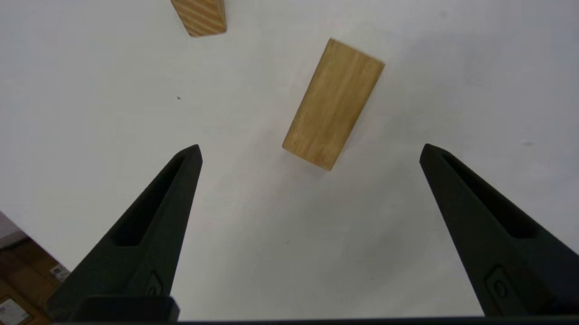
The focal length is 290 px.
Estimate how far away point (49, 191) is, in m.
0.23
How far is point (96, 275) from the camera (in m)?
0.07
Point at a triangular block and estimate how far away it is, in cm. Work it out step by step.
Location: (199, 16)
Edges: (179, 18), (225, 18)
Span in pixels = 225 - 179 = 46 px
True span ≈ 2.7 cm
Depth = focal length × true span / span in pixels = 290 × 2.7 / 46 = 17.0 cm
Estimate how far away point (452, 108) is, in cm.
16.2
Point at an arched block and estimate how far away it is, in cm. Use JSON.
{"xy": [334, 104], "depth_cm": 14.5}
